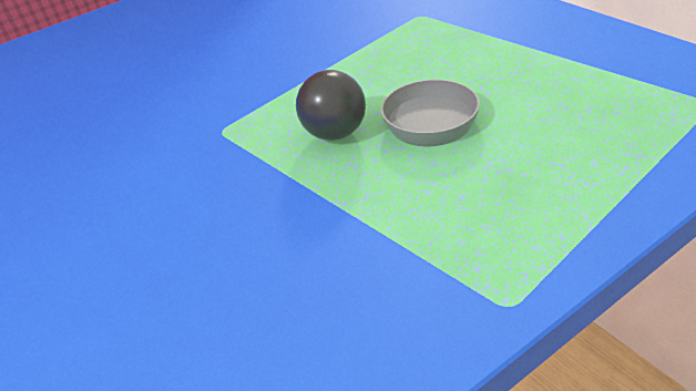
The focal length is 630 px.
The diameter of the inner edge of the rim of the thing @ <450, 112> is 3 in.
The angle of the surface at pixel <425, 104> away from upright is 90°.
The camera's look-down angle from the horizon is 40°.
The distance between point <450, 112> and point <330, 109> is 4 in.
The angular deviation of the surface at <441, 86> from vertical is 16°.
